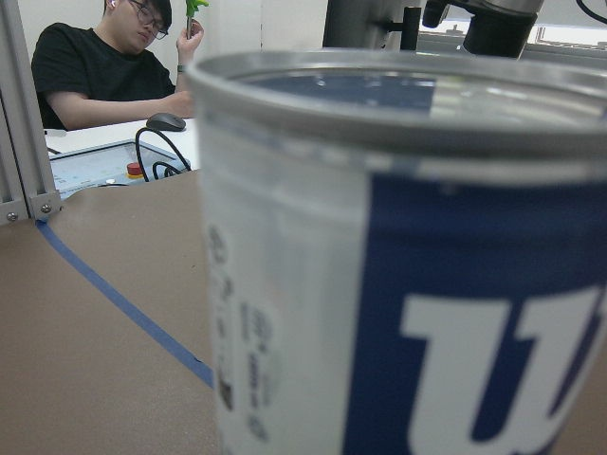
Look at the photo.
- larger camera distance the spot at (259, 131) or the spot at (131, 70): The spot at (131, 70)
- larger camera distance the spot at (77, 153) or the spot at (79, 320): The spot at (77, 153)
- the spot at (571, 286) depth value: 92 mm
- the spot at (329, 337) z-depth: 89 mm
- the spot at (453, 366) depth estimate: 88 mm
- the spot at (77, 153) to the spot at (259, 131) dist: 921 mm
